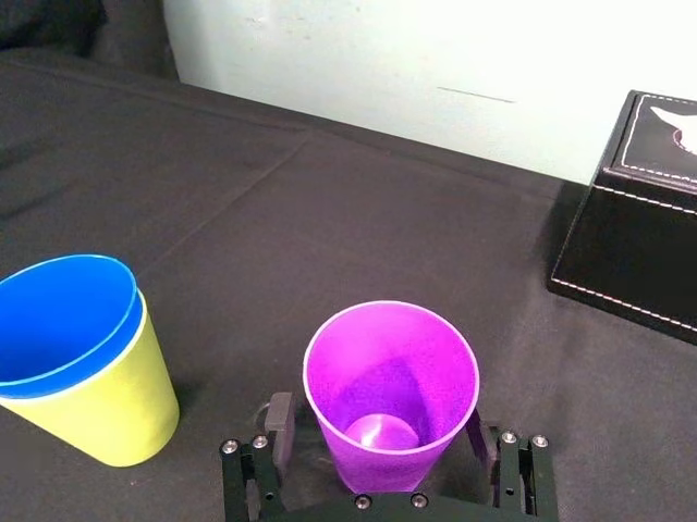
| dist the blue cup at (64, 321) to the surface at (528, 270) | 28.7 cm |
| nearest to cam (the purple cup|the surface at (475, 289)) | the purple cup |
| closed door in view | no |
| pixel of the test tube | can't see any test tube |
